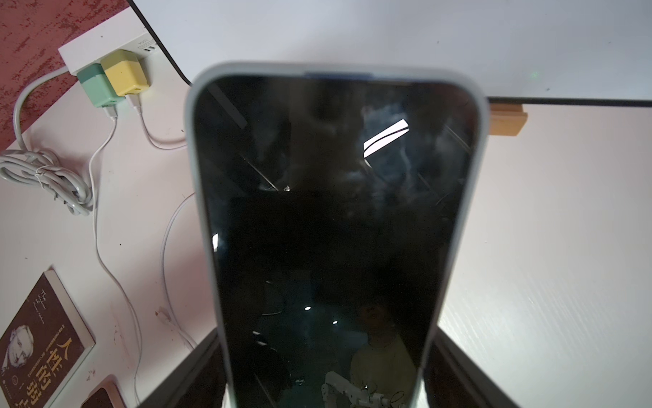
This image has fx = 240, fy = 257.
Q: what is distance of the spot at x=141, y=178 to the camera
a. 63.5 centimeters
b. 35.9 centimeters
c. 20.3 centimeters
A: b. 35.9 centimeters
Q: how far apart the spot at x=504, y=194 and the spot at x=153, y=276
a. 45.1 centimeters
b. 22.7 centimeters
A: a. 45.1 centimeters
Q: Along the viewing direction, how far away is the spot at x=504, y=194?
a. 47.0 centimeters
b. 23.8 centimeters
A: b. 23.8 centimeters
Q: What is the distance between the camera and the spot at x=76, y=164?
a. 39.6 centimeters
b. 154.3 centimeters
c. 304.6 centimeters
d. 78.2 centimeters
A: a. 39.6 centimeters
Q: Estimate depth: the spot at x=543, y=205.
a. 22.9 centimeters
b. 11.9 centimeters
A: a. 22.9 centimeters
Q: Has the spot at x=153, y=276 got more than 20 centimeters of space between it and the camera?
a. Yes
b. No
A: a. Yes
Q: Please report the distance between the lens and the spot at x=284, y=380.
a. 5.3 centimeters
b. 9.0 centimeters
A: b. 9.0 centimeters
